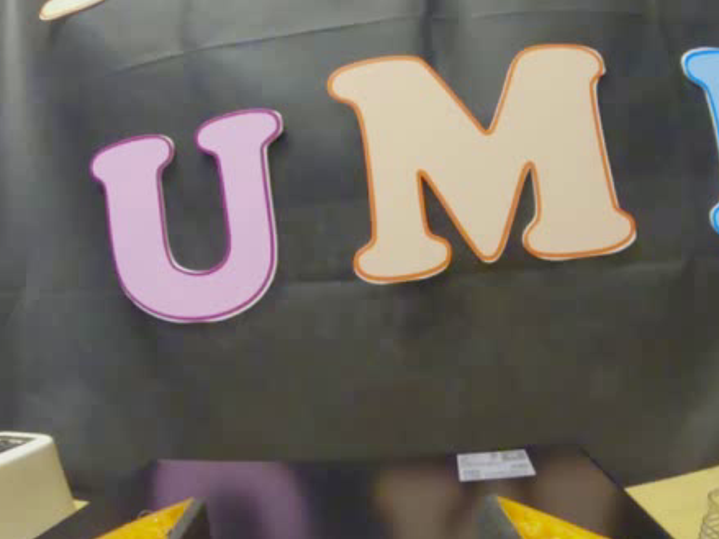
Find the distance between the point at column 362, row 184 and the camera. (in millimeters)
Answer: ~642 millimeters
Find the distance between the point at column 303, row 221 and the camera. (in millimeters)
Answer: ~655 millimeters
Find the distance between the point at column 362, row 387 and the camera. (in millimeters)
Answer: ~647 millimeters
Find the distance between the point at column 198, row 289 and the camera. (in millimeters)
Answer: ~681 millimeters
